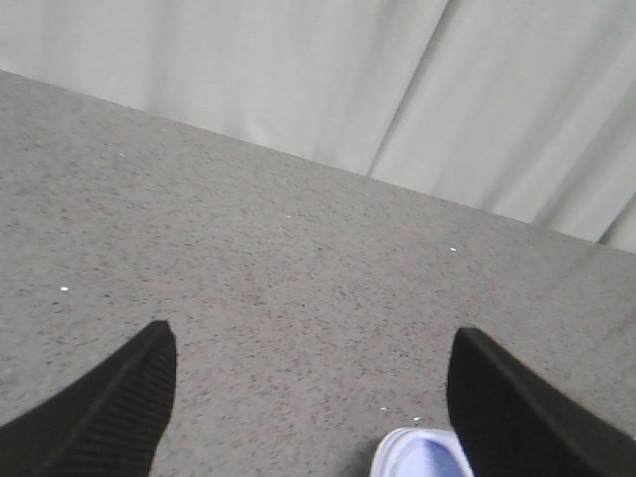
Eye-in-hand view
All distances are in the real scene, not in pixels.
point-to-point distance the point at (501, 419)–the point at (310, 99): 46.7 cm
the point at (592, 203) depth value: 68.1 cm
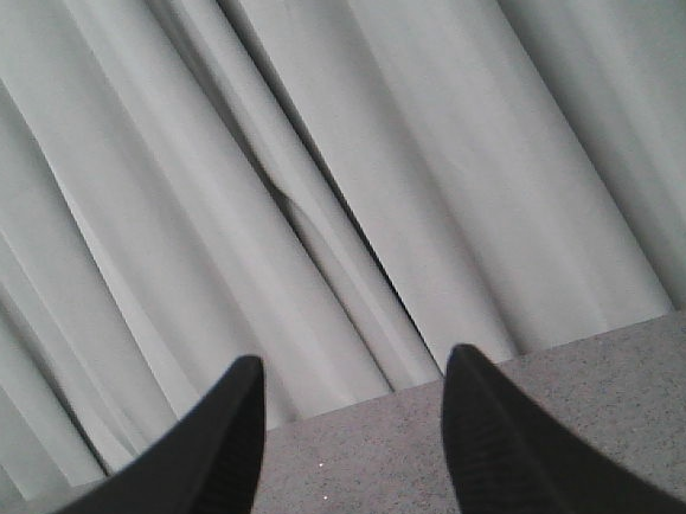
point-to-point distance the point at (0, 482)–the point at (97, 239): 61.7 cm
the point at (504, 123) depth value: 57.6 cm
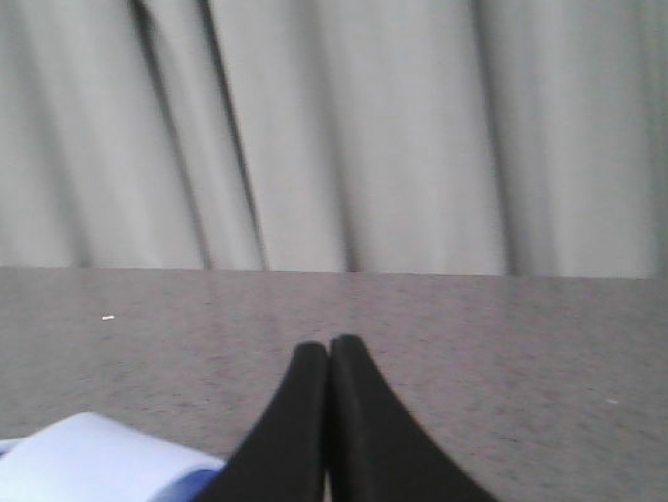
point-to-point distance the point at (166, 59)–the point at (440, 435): 47.6 cm
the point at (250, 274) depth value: 69.6 cm
